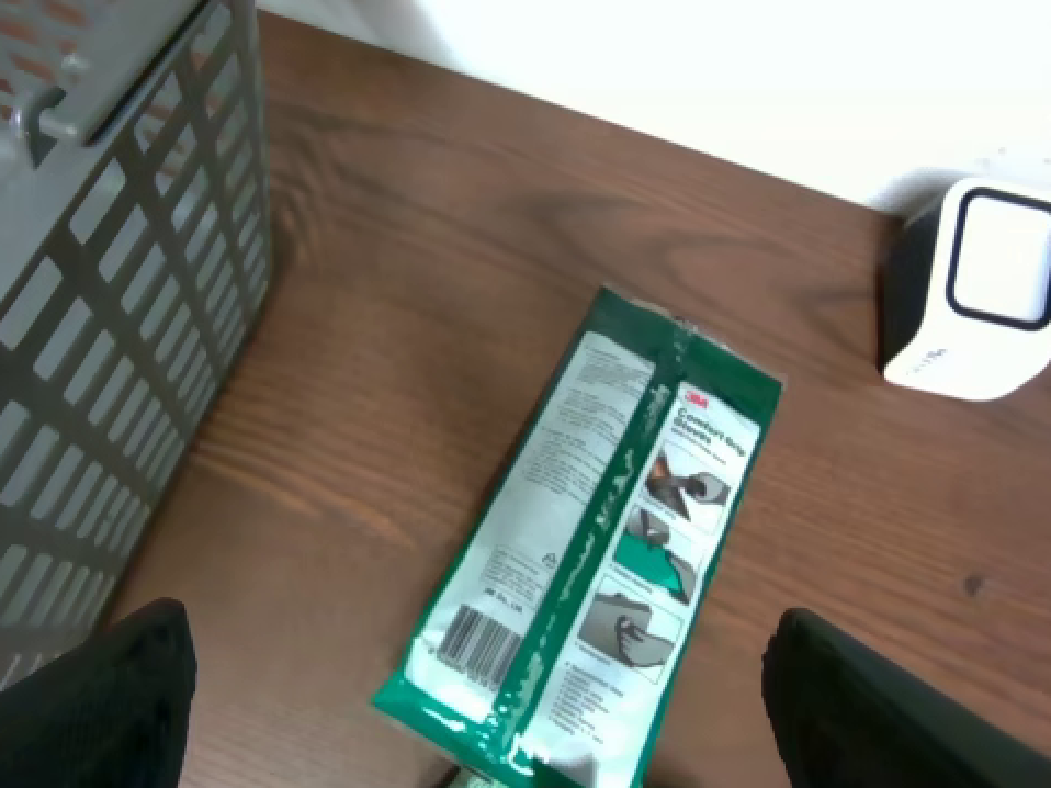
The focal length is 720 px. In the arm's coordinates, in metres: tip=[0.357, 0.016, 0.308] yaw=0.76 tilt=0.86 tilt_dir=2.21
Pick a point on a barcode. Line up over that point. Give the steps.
Barcode: at (477, 648)
Where the gripper would land: (402, 682)
Offset right in the image ≈ 0.037 m
Offset up in the image ≈ 0.017 m
Image right, in the arm's axes = (cos(yaw), sin(yaw)) = (cos(0.76), sin(0.76)) = (0.725, 0.689)
Image up, in the arm's axes = (-sin(yaw), cos(yaw)) = (-0.689, 0.725)
Move = offset right · image right + offset up · image up = 0.037 · (0.725, 0.689) + 0.017 · (-0.689, 0.725) = (0.015, 0.038) m
New position = tip + move = (0.357, 0.016) + (0.015, 0.038) = (0.372, 0.054) m
Distance to move = √(0.015² + 0.038²) = 0.041 m
Lined up to begin with (within 0.02 m)? 0.041 ≥ 0.02, so no
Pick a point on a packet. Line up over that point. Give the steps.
Packet: at (527, 683)
Where the gripper would land: (402, 682)
Offset right in the image ≈ 0.064 m
Offset up in the image ≈ 0.000 m
Image right, in the arm's axes = (cos(yaw), sin(yaw)) = (cos(0.76), sin(0.76)) = (0.725, 0.689)
Image up, in the arm's axes = (-sin(yaw), cos(yaw)) = (-0.689, 0.725)
Move = offset right · image right + offset up · image up = 0.064 · (0.725, 0.689) + 0.000 · (-0.689, 0.725) = (0.046, 0.044) m
New position = tip + move = (0.357, 0.016) + (0.046, 0.044) = (0.403, 0.060) m
Distance to move = √(0.046² + 0.044²) = 0.064 m
Lined up to begin with (within 0.02 m)? 0.064 ≥ 0.02, so no
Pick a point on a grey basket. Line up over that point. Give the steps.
Grey basket: at (9, 429)
Where the gripper would land: (402, 682)
Offset right in the image ≈ -0.125 m
Offset up in the image ≈ 0.065 m
Image right, in the arm's axes = (cos(yaw), sin(yaw)) = (cos(0.76), sin(0.76)) = (0.725, 0.689)
Image up, in the arm's axes = (-sin(yaw), cos(yaw)) = (-0.689, 0.725)
Move = offset right · image right + offset up · image up = -0.125 · (0.725, 0.689) + 0.065 · (-0.689, 0.725) = (-0.135, -0.039) m
New position = tip + move = (0.357, 0.016) + (-0.135, -0.039) = (0.222, -0.023) m
Distance to move = √((-0.135)² + (-0.039)²) = 0.141 m
Lined up to begin with (within 0.02 m)? 0.141 ≥ 0.02, so no
